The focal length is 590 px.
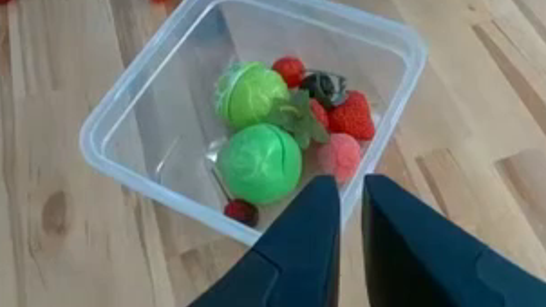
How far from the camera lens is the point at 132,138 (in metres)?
0.435

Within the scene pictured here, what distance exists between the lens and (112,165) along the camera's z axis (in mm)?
396

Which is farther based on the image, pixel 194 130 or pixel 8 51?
pixel 8 51

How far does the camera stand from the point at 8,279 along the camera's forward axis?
1.287 feet

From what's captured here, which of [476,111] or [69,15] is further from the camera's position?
[69,15]

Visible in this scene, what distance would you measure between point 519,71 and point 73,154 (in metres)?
0.340

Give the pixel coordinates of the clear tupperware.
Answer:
(165, 132)

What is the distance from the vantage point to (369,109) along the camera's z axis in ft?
1.409

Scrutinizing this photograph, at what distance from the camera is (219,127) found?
433 millimetres

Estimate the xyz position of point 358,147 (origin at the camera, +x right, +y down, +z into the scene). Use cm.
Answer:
(5.9, -0.5, 40.4)

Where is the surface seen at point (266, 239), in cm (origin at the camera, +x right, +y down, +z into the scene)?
(-0.1, 1.1, 7.9)

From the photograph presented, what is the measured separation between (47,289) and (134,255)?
0.057 meters

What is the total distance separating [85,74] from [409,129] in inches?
10.23

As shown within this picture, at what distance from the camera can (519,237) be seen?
0.372 m

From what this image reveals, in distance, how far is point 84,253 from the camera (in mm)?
396

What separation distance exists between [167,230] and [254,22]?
0.612 ft

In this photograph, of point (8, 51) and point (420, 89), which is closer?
point (420, 89)

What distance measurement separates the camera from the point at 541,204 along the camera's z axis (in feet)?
1.253
